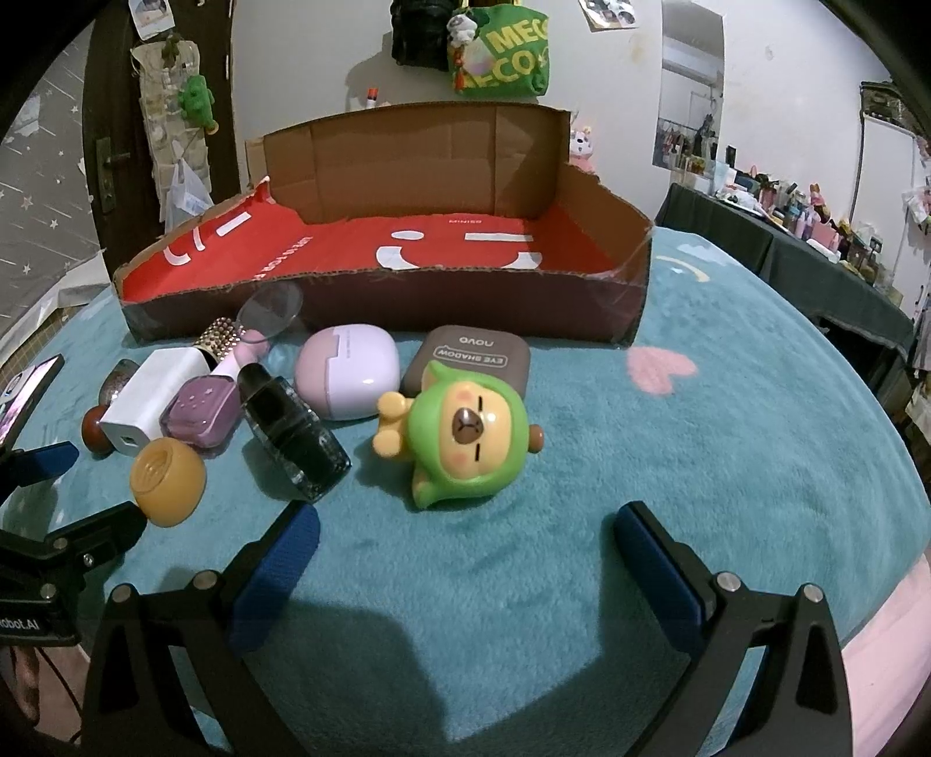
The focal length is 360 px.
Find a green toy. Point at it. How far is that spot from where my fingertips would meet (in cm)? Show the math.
Where the fingertips would meet: at (469, 502), depth ≈ 12.9 cm
Green toy: at (466, 435), depth ≈ 9.8 cm
Ahead = object depth - fingertip depth = 9.8 - 12.9 = -3.1 cm
Right of the fingertips ≈ -0.1 cm
Down from the fingertips ≈ -2.8 cm
Total distance = √(ahead² + right² + down²) = √((-3.1)² + (-0.1)² + (-2.8)²) = 4.2 cm
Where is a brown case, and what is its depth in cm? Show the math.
Pixel: (496, 353)
Edge pixels: (412, 361), (529, 362)
Span in the image = √((529 - 412)² + (362 - 361)²) = 117 px
Physical span ≈ 4.8 cm
Distance = focal length × physical span / span in the image = 360 × 4.8 / 117 = 14.8 cm
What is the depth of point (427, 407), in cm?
10.0
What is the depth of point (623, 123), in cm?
93.3
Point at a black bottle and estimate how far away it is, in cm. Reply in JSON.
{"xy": [289, 430], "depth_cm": 9.8}
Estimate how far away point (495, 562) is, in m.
0.10
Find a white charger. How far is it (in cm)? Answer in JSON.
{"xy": [176, 361], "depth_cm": 13.6}
